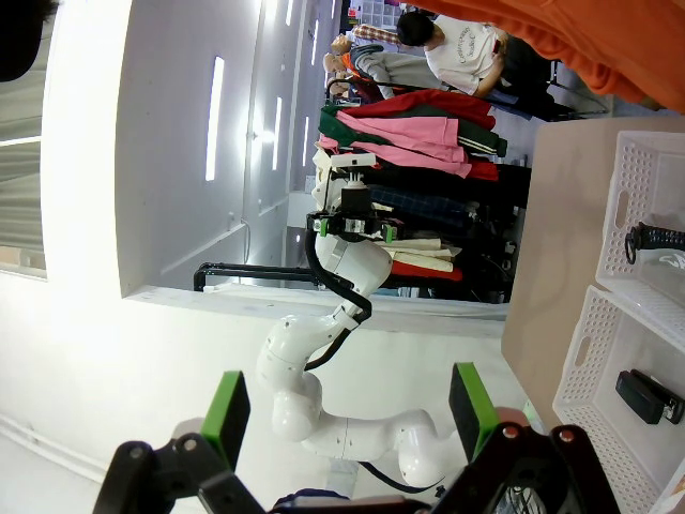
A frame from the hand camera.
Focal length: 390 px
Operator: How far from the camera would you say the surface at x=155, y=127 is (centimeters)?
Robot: The camera is 213.9cm from the surface at x=155, y=127.
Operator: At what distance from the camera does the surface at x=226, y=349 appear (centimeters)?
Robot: 190.0cm or so.
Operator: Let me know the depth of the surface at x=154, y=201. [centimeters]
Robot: About 224.8cm from the camera.
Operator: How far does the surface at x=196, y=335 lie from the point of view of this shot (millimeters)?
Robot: Its depth is about 1906mm.
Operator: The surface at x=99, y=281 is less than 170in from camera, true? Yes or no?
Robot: Yes.
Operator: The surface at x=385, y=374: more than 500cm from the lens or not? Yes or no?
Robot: No.
